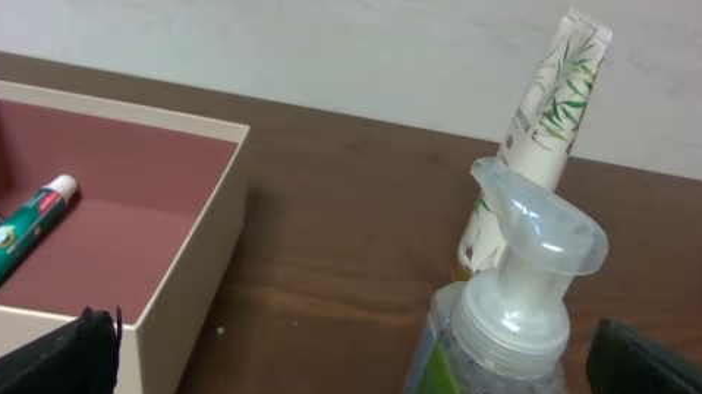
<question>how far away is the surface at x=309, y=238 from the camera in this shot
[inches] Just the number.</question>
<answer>15.4</answer>
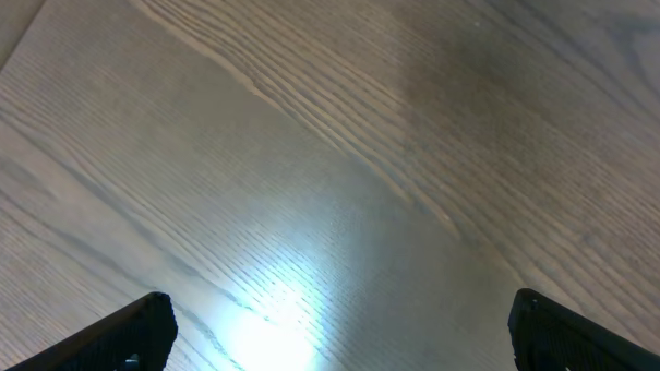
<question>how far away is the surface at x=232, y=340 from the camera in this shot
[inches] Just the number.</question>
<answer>14.9</answer>
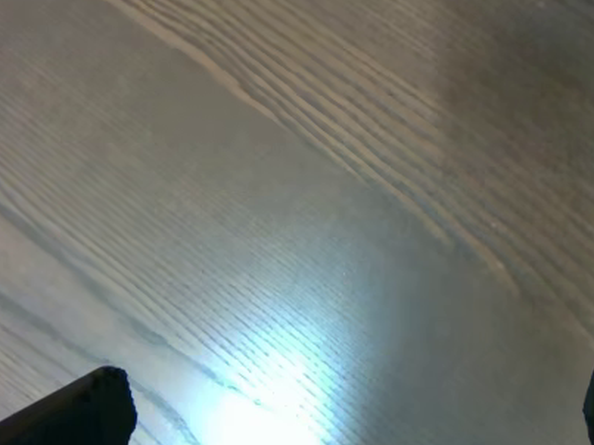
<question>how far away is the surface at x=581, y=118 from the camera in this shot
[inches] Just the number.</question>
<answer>12.9</answer>
